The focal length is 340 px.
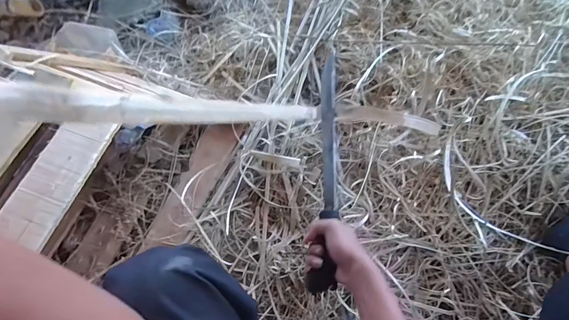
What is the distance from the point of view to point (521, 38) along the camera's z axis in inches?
27.08

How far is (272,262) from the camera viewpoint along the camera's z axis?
67.6cm

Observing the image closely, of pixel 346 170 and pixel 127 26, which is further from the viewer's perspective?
pixel 127 26

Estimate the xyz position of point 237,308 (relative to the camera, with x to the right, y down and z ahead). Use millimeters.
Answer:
(-51, 165, 375)

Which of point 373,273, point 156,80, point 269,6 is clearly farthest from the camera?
point 269,6

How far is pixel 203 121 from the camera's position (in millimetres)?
302

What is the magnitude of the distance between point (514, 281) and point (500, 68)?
444mm

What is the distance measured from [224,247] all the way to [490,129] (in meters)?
0.604

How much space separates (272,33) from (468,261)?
0.705m

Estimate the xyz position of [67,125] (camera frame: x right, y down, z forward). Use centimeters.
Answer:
(-28.4, -4.3, 49.9)

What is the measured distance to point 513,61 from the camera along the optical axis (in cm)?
68.0

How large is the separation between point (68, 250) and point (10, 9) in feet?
1.503

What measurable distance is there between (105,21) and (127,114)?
3.186ft

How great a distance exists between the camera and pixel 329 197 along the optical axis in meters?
0.511

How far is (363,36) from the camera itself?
0.850 metres

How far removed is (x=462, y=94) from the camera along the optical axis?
2.314 ft

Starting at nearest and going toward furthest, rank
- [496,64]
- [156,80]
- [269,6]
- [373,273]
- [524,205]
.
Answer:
[373,273]
[524,205]
[496,64]
[156,80]
[269,6]

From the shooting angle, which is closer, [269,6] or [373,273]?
[373,273]

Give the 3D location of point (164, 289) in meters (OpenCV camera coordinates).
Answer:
(-0.114, 0.127, 0.339)

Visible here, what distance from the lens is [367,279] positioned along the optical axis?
408 millimetres

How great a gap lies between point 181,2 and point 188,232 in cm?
77.8

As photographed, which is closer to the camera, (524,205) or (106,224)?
(524,205)

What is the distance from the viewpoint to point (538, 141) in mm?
611
